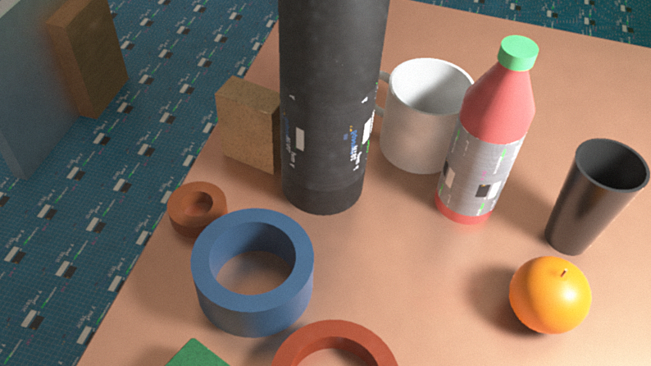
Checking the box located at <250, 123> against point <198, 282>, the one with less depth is point <198, 282>.
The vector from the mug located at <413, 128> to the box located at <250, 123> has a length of 16.7 centimetres.
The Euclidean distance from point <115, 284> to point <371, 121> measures 121.2 centimetres.
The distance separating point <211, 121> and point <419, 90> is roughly 137.1 centimetres.
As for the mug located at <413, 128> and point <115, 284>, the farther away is point <115, 284>.
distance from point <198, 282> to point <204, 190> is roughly 12.8 centimetres
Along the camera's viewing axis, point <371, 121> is 54.3 centimetres out.
